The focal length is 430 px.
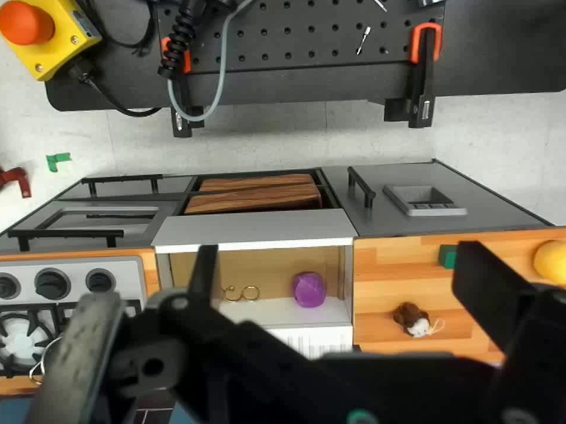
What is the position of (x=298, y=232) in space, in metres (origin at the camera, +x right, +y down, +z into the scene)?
(0.028, 0.037, 0.780)

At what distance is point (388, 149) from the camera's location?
1.28 m

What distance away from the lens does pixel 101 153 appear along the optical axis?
1.24 metres

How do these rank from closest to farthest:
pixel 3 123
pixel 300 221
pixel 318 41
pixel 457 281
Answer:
pixel 457 281
pixel 318 41
pixel 300 221
pixel 3 123

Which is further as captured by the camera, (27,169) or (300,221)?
(27,169)

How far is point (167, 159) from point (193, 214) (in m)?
0.39

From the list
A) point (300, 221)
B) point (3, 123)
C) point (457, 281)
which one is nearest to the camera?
point (457, 281)

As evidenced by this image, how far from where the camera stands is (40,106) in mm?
1191

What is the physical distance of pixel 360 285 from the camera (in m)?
0.73

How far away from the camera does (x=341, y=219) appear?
82.8cm

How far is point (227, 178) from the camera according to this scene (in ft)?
4.06

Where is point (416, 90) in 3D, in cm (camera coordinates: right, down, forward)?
(16.4, -14.9, 54.1)

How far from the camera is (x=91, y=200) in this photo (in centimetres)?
104.7

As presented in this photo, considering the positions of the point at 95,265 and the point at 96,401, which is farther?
the point at 95,265

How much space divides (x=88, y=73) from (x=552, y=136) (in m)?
1.25

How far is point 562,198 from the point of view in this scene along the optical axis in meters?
1.32

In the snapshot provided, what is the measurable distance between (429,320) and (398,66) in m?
0.42

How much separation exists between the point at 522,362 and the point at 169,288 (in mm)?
755

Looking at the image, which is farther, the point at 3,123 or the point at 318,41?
the point at 3,123

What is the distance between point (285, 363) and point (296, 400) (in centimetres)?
1.2

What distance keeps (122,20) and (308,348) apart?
590 millimetres

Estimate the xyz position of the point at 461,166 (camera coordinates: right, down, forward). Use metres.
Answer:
(0.522, -0.132, 1.294)

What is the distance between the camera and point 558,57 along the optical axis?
1.808 ft
